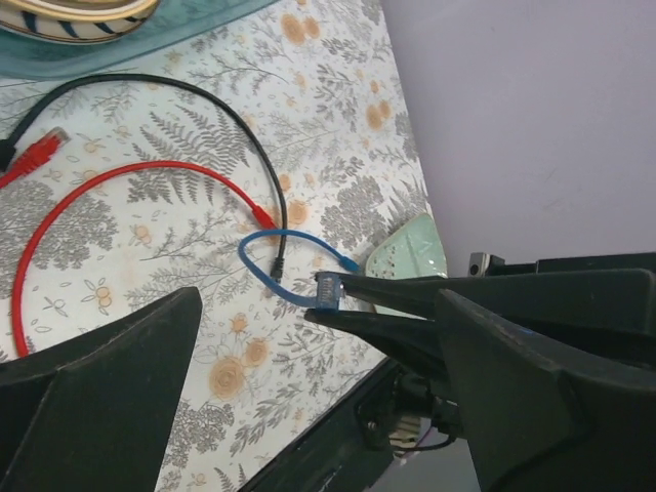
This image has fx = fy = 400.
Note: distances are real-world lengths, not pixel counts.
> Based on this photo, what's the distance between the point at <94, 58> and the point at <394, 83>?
19.2 inches or so.
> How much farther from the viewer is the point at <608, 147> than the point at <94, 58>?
Estimated 9.6 inches.
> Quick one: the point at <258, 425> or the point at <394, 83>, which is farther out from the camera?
The point at <394, 83> sits farther back.
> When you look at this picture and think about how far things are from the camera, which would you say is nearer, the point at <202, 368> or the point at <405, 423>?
The point at <202, 368> is nearer the lens.
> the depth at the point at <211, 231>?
About 15.9 inches.
